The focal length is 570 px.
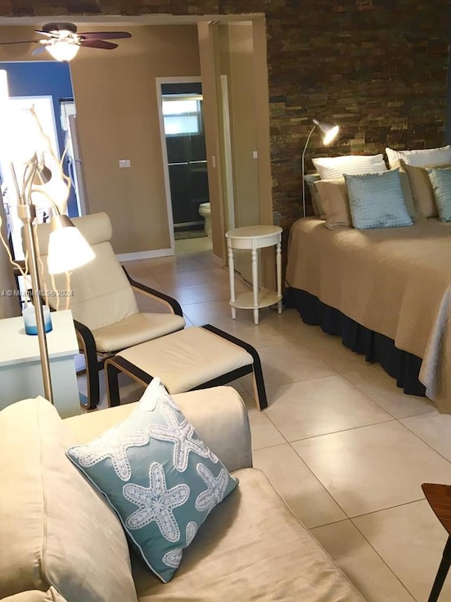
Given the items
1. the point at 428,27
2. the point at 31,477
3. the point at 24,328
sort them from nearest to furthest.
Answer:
the point at 31,477 < the point at 24,328 < the point at 428,27

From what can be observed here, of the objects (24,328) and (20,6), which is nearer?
(24,328)

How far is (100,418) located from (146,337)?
4.82 feet

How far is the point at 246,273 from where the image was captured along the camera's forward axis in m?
5.46

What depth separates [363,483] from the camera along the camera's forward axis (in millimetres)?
2418

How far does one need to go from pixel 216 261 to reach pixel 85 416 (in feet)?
15.0

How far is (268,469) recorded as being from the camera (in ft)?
8.38

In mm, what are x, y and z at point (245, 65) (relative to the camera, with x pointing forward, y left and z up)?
(4848, -169, 2030)

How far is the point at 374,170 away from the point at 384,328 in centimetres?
157

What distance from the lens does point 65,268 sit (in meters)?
1.89

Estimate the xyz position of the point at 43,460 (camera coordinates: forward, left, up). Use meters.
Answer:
(1.33, 0.42, -0.37)

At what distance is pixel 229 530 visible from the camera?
1.58 m

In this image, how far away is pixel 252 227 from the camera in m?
4.45

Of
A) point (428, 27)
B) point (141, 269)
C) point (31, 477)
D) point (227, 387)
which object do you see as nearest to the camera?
point (31, 477)

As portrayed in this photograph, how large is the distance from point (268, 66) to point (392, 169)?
4.01 feet

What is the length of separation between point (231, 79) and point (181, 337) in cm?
313

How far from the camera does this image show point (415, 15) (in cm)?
446

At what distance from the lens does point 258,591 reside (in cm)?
138

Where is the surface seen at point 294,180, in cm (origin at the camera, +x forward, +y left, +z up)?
(451, -55, 96)

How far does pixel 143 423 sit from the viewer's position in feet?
5.16

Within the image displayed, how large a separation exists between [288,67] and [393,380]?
248 cm

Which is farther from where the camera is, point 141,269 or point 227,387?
point 141,269

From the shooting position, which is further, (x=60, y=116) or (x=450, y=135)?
(x=60, y=116)
